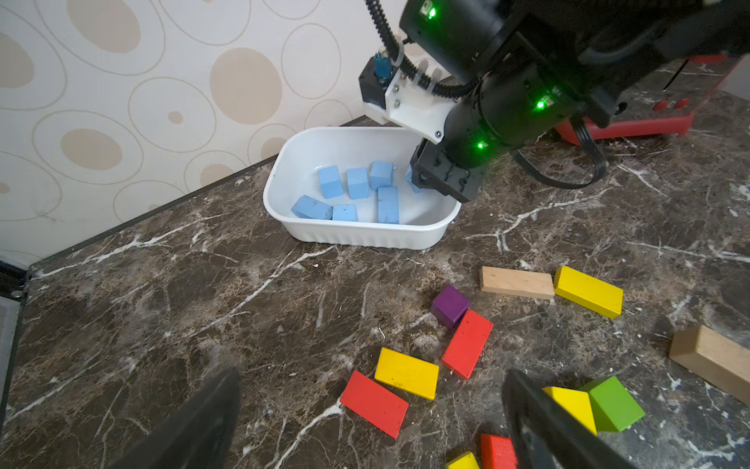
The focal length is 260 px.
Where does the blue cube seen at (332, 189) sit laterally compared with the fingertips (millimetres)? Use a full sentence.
The TCP must translate sideways to align with the blue cube seen at (332, 189), by 59 millimetres left.
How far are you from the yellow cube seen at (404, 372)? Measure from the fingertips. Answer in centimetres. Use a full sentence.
The distance separating the yellow cube seen at (404, 372) from the fingertips is 18.5 centimetres.
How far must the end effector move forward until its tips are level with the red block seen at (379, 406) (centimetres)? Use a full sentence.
Projected onto the approach axis, the distance from the fingertips to the red block seen at (379, 406) comes to 8.9 centimetres.
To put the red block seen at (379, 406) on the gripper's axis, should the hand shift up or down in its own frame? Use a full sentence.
In the gripper's own frame, pointing straight at the red block seen at (379, 406) requires the gripper to move down.
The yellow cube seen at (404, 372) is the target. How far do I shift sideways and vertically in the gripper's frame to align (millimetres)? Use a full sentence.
To center the yellow cube seen at (404, 372) on the tool axis, the gripper moves 32 millimetres right and 144 millimetres down.
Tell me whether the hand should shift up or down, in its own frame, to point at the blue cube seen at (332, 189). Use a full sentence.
In the gripper's own frame, pointing straight at the blue cube seen at (332, 189) requires the gripper to move down.
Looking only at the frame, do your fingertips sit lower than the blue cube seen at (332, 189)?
Yes.
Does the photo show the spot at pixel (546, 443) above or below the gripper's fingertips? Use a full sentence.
In the photo, the spot at pixel (546, 443) is below the gripper's fingertips.
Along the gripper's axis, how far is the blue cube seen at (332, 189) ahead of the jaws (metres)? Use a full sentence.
Moving straight along its axis, the tool tip reaches the level of the blue cube seen at (332, 189) after 0.313 metres.
